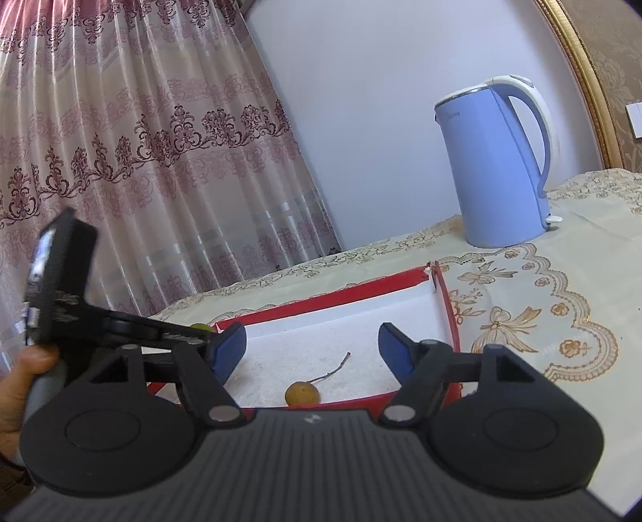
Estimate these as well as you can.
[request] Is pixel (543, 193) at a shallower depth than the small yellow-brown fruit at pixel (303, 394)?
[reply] no
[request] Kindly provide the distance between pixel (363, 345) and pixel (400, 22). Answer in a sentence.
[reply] A string stretched from pixel (363, 345) to pixel (400, 22) would measure 44.2 inches.
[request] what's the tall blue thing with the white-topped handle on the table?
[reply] a pitcher or jug
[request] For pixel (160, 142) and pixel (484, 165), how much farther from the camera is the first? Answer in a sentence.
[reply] Compared with pixel (484, 165), pixel (160, 142) is farther from the lens by 28.7 inches.
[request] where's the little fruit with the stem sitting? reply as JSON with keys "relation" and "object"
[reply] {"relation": "in", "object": "white tray with red edges"}
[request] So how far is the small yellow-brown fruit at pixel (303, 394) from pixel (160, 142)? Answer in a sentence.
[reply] distance from the small yellow-brown fruit at pixel (303, 394) to pixel (160, 142) is roughly 48.0 inches
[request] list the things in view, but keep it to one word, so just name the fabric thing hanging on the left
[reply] curtain
